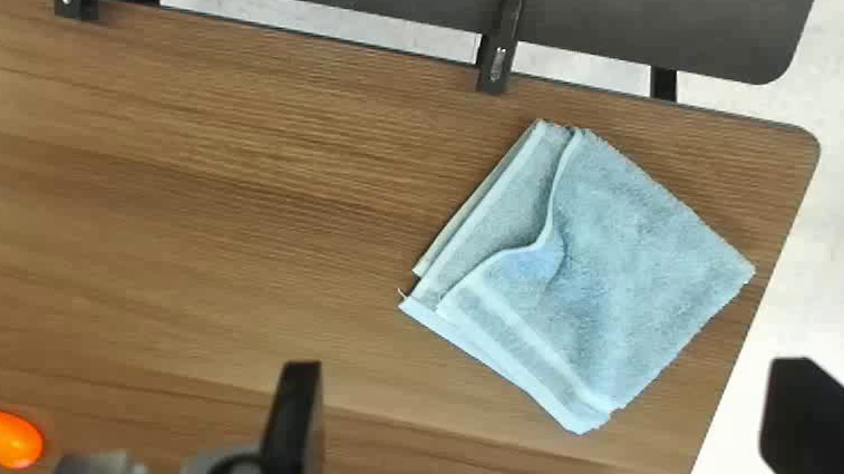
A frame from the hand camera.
[INFO] depth of the towel: 55.3 cm
[INFO] the towel width across: 18.3 cm
[INFO] viewer distance to the table: 59.5 cm
[INFO] the towel located at [622, 263] to the table located at [144, 208] dist: 34.2 cm
